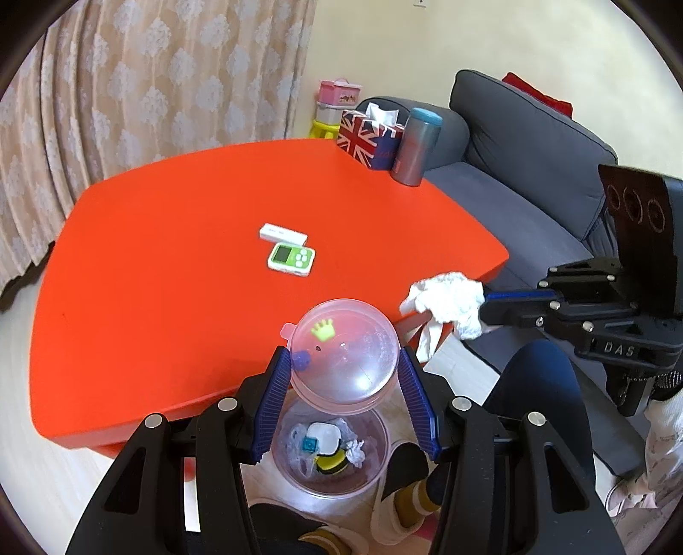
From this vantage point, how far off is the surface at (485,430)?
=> roughly 60 millimeters
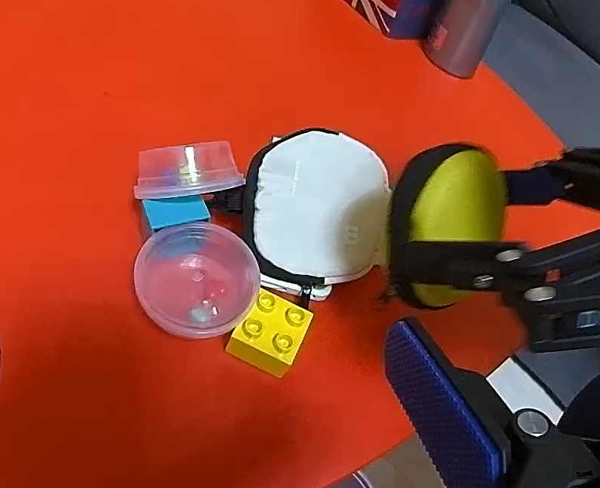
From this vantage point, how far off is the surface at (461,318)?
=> roughly 279 millimeters
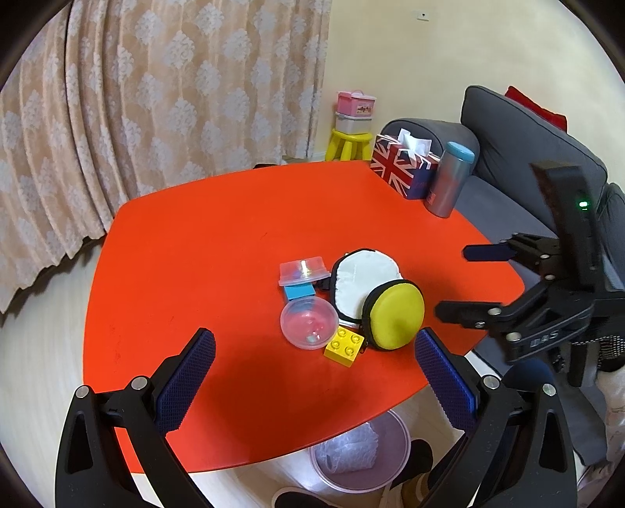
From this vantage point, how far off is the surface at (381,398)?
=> roughly 211 millimeters
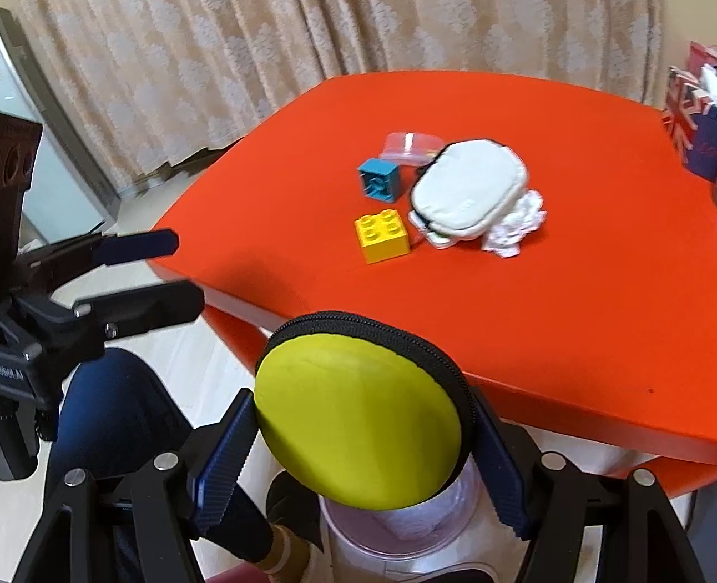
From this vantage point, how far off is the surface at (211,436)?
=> roughly 83 millimeters
